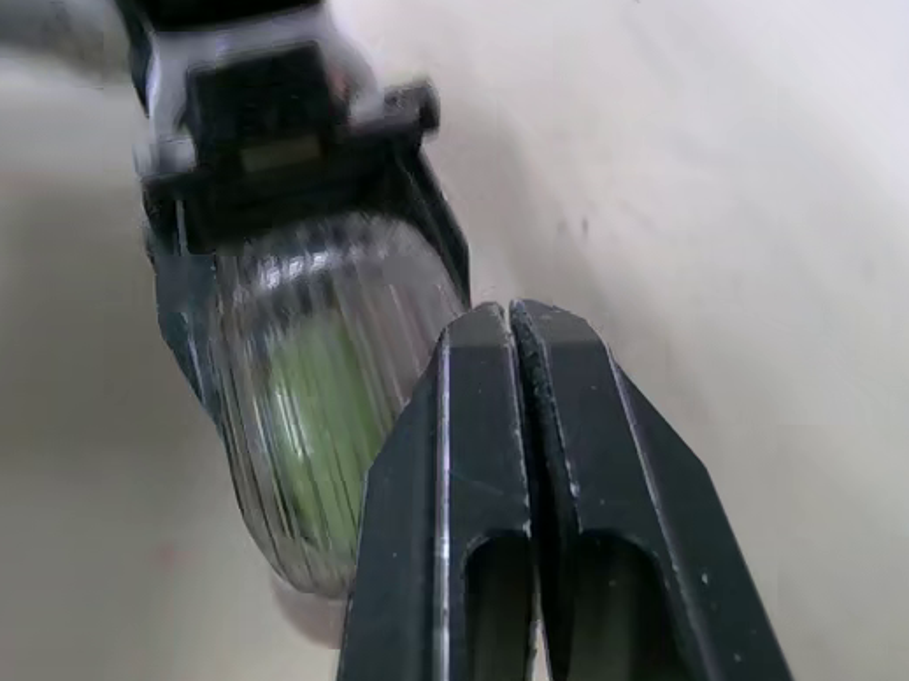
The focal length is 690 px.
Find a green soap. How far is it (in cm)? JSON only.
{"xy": [332, 425], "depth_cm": 10.8}
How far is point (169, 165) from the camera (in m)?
0.154
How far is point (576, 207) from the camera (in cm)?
26.0
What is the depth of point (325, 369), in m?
0.111
